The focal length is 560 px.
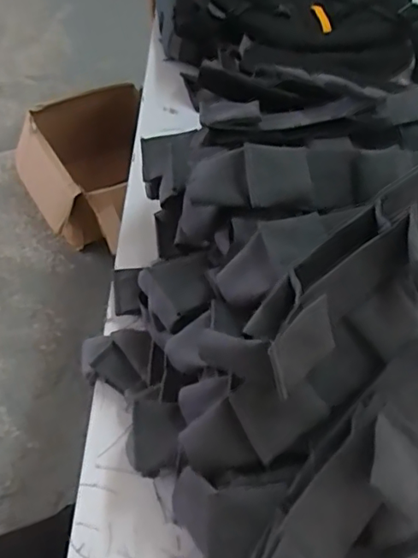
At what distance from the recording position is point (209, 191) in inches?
15.32

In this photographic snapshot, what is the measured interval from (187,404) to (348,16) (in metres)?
0.588

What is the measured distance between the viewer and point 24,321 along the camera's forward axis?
1441 mm

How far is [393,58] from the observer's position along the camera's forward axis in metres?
0.741

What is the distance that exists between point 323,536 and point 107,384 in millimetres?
205

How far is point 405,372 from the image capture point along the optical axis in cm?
35.4

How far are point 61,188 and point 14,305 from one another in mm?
345

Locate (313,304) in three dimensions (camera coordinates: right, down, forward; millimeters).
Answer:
(59, 14, 318)

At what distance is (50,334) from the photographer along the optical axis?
1.394 meters

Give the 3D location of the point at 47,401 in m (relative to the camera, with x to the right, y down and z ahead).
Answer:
(-0.380, 0.288, 1.325)

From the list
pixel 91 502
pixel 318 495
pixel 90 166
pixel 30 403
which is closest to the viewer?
pixel 318 495

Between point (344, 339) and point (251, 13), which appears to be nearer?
point (344, 339)

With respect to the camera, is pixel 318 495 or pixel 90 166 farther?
pixel 90 166

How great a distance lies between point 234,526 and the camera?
12.76 inches

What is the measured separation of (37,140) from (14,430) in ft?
2.464

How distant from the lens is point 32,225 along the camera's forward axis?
5.261 ft

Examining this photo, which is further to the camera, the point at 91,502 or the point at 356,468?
the point at 91,502

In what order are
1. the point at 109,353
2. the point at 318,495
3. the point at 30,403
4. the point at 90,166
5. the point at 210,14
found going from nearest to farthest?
the point at 318,495 → the point at 109,353 → the point at 210,14 → the point at 30,403 → the point at 90,166

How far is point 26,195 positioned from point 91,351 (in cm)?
131.2

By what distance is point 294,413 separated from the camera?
1.120ft

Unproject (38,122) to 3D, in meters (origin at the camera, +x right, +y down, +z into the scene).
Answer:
(-0.503, -0.461, 1.632)

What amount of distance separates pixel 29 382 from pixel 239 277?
1.094 meters

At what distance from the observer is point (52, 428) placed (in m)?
1.299
